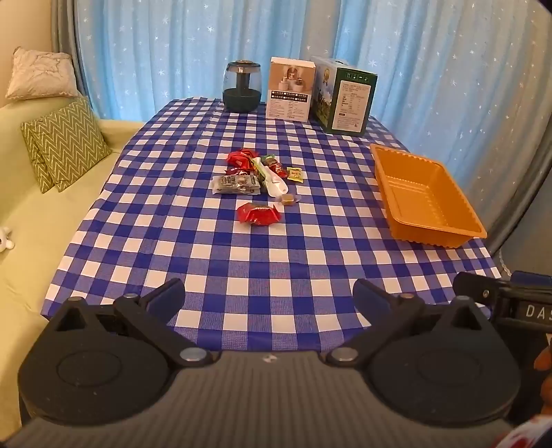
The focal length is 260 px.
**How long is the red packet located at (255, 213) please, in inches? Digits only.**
2.8

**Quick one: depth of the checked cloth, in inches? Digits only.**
13.0

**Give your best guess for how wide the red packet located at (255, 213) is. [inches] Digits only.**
1.3

